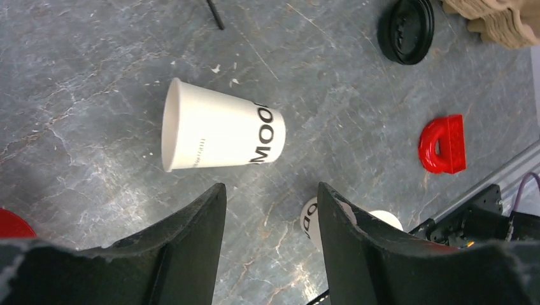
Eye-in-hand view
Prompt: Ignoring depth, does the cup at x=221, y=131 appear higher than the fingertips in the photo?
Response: yes

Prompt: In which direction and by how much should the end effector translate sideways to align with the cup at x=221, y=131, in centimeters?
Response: left 4.4

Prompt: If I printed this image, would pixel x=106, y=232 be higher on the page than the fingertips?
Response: no

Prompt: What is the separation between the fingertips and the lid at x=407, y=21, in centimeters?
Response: 36.8

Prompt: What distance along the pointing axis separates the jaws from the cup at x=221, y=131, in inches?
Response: 3.6

